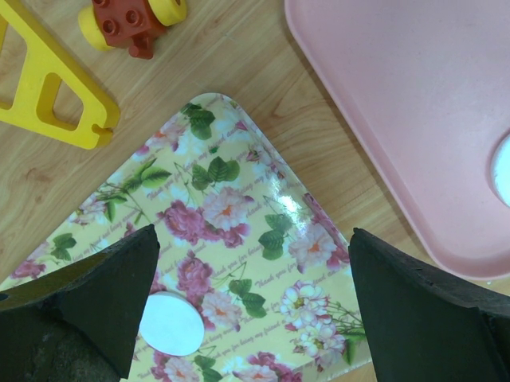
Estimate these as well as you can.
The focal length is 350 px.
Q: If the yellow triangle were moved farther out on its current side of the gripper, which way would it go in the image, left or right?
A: left
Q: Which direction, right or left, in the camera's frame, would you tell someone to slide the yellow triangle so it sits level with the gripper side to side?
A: right
